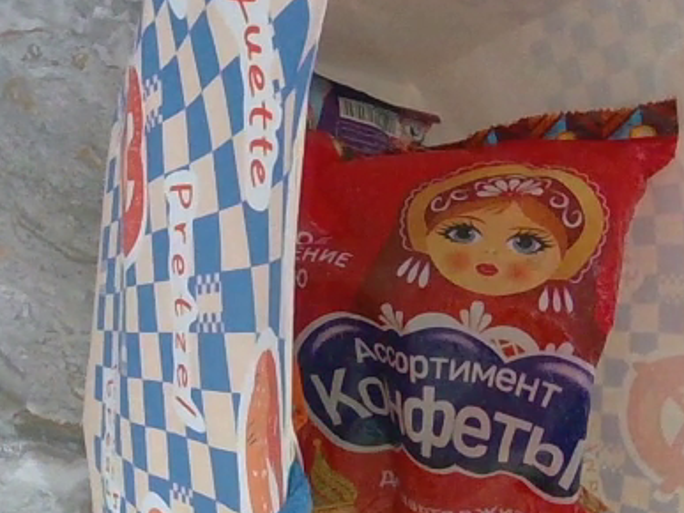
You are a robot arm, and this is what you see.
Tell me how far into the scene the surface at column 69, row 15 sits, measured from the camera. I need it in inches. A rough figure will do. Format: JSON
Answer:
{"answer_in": 13}
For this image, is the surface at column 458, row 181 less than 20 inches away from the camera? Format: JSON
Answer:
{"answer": true}
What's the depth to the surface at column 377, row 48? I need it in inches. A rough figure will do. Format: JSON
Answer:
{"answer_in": 14}
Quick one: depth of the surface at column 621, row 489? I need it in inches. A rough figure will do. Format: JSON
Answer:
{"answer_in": 12}
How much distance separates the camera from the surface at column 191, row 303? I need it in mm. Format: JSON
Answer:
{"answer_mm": 134}
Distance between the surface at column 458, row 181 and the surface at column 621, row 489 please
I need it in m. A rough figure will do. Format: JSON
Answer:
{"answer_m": 0.15}
